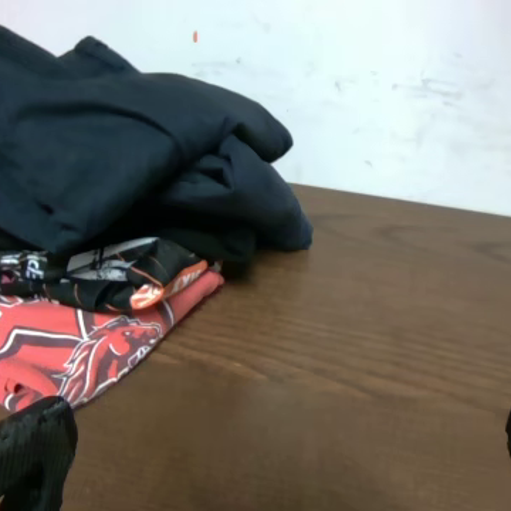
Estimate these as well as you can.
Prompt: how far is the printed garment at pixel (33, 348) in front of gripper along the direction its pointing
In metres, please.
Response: 0.163 m

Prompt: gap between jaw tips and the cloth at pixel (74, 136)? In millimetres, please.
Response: 237 mm

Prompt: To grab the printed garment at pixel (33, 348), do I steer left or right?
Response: left

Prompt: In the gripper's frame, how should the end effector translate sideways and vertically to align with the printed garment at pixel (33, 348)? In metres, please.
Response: left: 0.165 m, then down: 0.107 m

